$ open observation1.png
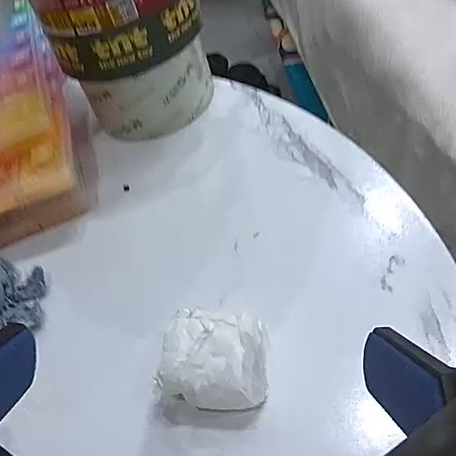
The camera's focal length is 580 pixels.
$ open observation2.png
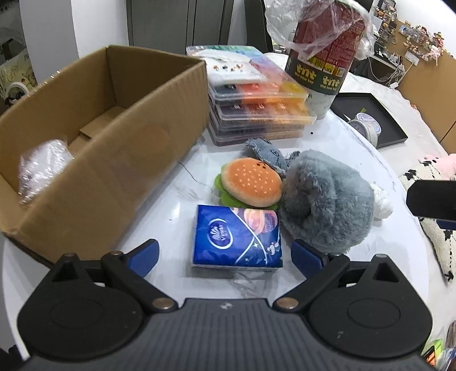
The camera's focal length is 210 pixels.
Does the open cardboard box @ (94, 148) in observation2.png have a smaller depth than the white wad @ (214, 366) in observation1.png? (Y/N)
Y.
